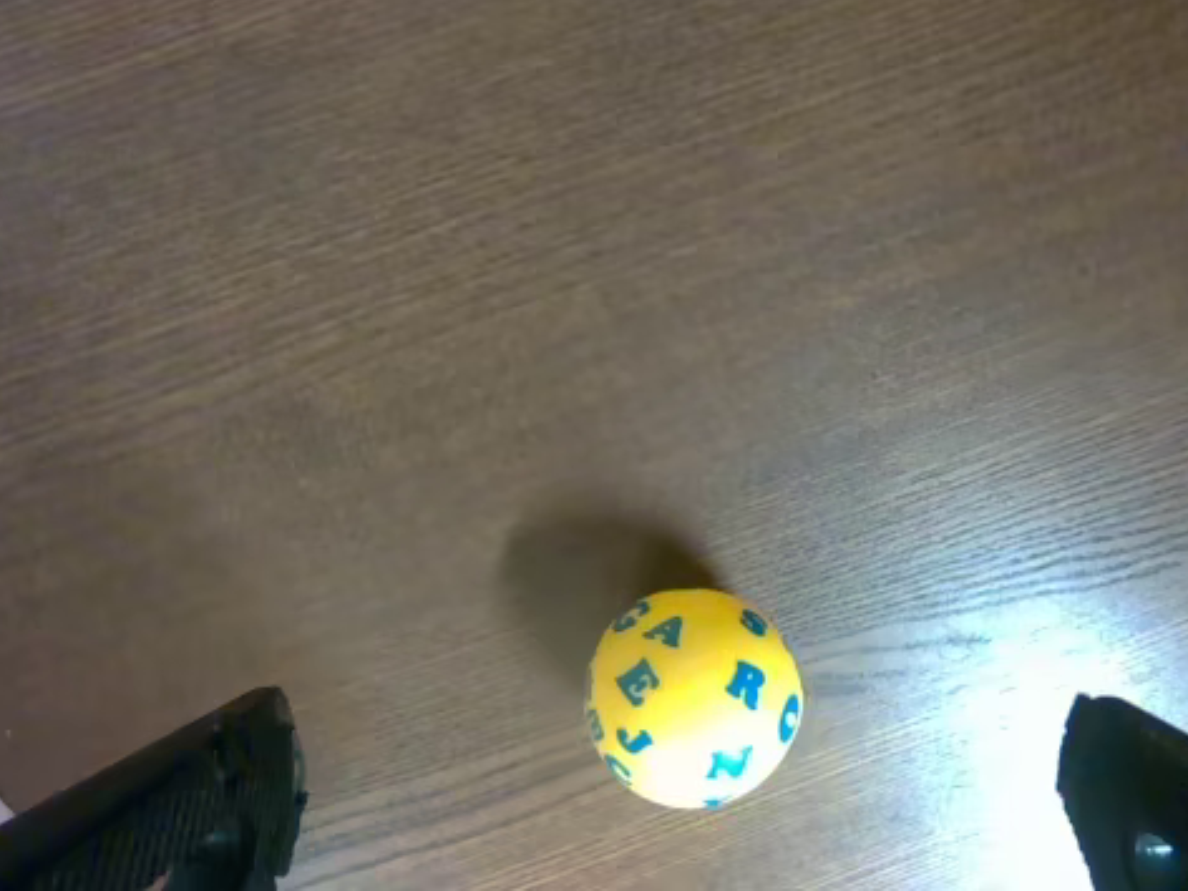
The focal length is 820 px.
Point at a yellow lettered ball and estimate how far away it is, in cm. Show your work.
Location: (693, 688)
Opposite edges: (587, 698), (804, 698)
Size in the image = 804 - 587 = 217 px
Physical size ≈ 6.4 cm
Distance = focal length × physical size / size in the image = 820 × 6.4 / 217 = 24.2 cm
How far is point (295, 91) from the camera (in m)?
0.248
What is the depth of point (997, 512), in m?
0.293
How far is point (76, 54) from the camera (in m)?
0.240
